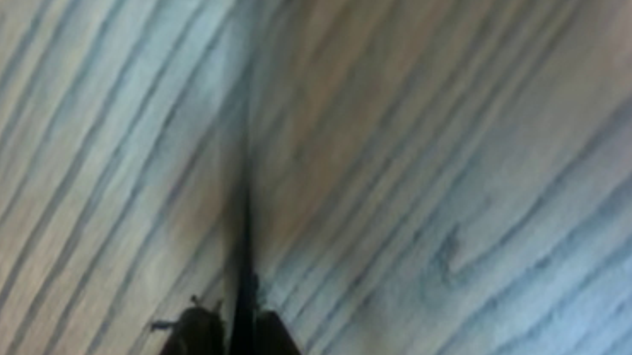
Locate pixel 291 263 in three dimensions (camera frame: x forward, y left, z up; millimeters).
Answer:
(141, 7, -21)

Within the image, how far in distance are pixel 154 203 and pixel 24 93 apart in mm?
42

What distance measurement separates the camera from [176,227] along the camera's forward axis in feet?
0.453

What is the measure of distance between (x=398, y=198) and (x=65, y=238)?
85mm

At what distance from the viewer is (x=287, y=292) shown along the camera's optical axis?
0.470 ft

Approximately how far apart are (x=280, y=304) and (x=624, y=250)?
0.268 feet

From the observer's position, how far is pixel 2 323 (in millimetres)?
146

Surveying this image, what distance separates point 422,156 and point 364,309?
0.137ft

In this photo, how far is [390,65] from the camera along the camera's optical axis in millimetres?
127

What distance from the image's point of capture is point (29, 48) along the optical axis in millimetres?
125

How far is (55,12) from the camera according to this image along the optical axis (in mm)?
123

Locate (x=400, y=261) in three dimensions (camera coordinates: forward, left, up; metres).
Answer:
(0.141, -0.020, -0.020)

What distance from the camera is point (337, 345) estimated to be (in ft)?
0.483

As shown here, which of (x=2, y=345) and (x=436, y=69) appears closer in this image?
(x=436, y=69)

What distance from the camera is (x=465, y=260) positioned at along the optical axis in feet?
0.461

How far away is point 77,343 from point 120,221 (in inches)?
1.53

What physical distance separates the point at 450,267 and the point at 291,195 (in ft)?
0.138

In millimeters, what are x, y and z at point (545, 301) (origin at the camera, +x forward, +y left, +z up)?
(143, -54, -29)

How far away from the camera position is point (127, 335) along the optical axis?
0.147 meters

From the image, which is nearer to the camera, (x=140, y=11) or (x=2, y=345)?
(x=140, y=11)
